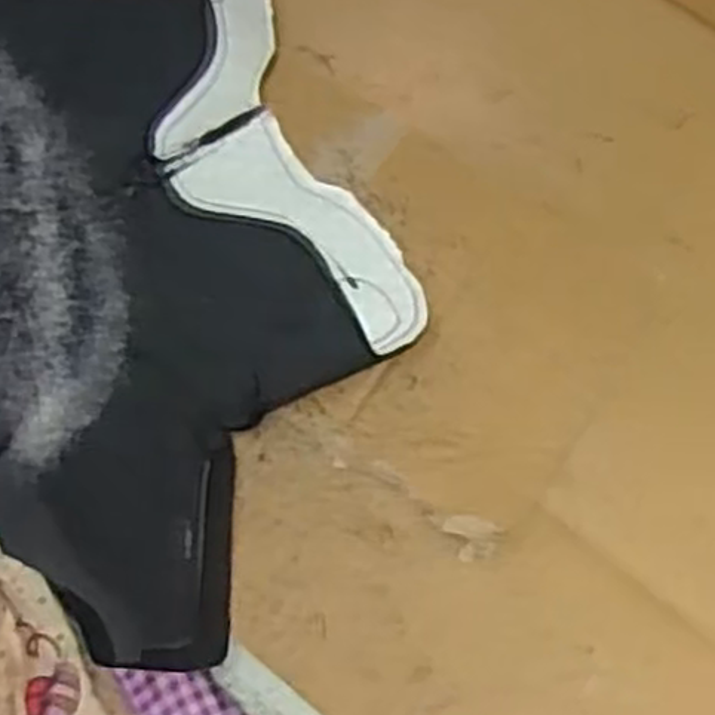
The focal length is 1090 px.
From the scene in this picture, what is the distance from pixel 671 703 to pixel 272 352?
0.731 feet

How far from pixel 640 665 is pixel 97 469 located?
24.5 cm

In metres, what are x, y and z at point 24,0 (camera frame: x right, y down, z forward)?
(-0.169, -0.181, 0.543)

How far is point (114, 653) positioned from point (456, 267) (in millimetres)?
232

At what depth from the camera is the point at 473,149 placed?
21.37 inches

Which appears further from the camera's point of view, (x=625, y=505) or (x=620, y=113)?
(x=620, y=113)

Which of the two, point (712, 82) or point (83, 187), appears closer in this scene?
point (83, 187)

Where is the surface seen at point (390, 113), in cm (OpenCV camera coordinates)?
(1.6, -12.1, 54.0)

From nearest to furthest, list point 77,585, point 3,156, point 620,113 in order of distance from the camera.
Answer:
point 77,585, point 3,156, point 620,113

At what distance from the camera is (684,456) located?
49.7cm

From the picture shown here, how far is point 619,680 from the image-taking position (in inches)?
18.17

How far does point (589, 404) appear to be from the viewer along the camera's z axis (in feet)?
1.637

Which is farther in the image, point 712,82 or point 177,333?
point 712,82

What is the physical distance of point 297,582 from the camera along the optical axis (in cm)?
46.5

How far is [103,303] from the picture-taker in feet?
1.594

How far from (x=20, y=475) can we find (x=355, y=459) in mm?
146

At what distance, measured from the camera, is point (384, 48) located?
1.865ft

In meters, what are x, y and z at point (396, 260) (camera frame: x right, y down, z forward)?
(0.017, -0.044, 0.489)

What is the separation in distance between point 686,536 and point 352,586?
0.488 ft

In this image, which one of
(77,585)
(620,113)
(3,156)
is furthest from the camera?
(620,113)

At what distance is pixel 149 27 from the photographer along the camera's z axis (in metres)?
0.539

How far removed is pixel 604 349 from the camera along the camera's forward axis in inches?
20.02

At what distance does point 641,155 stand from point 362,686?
287 millimetres
